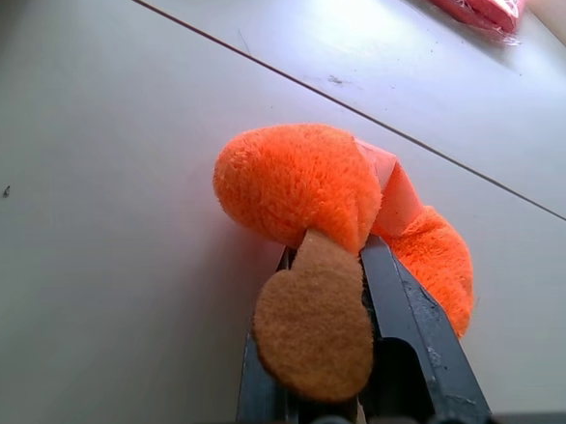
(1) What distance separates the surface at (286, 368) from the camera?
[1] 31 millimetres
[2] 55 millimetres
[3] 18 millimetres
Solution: [2]
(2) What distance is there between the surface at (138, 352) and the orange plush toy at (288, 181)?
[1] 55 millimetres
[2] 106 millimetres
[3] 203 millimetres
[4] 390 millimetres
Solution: [1]
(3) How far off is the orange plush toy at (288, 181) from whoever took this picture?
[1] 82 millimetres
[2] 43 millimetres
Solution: [1]
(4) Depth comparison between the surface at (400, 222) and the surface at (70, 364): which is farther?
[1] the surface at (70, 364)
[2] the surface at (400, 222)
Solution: [2]
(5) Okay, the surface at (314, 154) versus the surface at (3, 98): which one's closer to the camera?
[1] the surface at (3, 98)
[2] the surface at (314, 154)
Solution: [2]
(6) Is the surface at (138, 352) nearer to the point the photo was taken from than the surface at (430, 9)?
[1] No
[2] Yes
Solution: [2]
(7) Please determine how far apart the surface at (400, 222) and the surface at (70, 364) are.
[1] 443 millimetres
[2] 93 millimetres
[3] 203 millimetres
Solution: [2]
